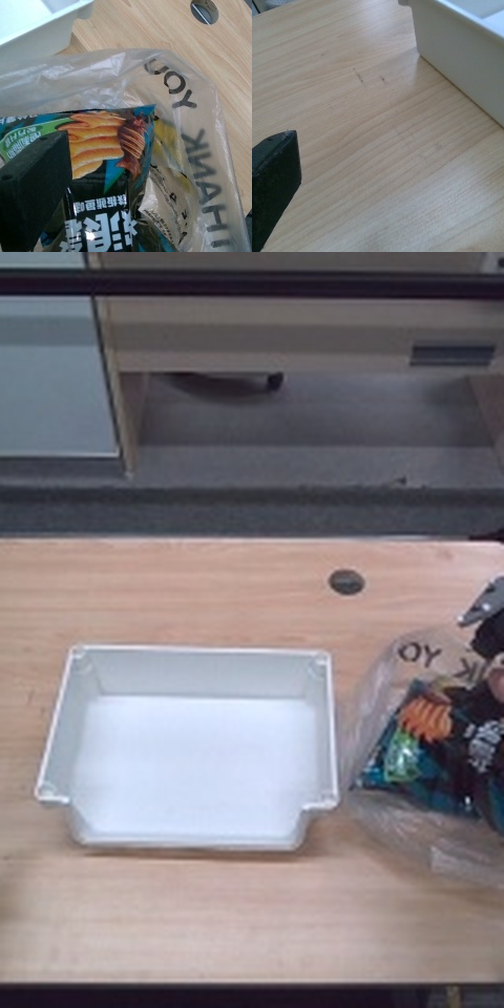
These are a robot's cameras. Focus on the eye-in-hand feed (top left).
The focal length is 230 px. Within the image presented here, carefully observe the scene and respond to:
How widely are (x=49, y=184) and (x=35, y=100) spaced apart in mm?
152

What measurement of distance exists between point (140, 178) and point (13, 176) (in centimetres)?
12.7

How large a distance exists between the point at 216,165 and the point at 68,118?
0.483ft

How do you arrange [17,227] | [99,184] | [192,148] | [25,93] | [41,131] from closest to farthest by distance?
[17,227] < [99,184] < [41,131] < [25,93] < [192,148]

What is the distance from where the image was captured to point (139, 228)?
16.1 cm

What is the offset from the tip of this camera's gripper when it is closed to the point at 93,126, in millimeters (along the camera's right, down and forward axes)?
(-45, -6, 76)

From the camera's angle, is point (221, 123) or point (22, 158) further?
point (221, 123)

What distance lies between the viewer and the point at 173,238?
243 mm

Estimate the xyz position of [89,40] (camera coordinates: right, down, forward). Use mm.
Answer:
(-44, -105, 285)

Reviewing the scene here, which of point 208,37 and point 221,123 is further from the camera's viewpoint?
point 208,37

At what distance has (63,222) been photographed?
0.140m

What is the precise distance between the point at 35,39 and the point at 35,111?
0.216 feet

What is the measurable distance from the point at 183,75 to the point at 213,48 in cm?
13.5

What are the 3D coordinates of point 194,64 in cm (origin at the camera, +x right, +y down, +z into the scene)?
(9.7, -8.6, 31.3)

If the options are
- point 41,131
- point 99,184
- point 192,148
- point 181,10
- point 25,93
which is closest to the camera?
point 99,184

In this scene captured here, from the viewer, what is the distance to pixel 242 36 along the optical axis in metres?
0.346

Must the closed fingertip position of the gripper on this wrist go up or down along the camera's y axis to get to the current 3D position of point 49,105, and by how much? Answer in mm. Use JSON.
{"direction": "up", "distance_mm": 26}

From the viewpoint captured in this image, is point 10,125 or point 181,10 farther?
point 181,10

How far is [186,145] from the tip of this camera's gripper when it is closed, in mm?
140

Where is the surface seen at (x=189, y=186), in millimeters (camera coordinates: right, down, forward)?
(69, 65, 241)

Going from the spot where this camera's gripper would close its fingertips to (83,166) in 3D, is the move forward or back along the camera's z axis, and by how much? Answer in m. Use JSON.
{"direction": "forward", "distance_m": 0.046}

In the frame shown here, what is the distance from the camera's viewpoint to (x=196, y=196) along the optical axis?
0.232 m

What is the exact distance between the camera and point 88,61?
19.6 centimetres

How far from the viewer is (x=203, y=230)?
0.745 feet

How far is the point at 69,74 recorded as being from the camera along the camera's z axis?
0.196 m

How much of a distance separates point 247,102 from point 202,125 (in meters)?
0.135

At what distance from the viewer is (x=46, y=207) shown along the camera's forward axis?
0.079 meters
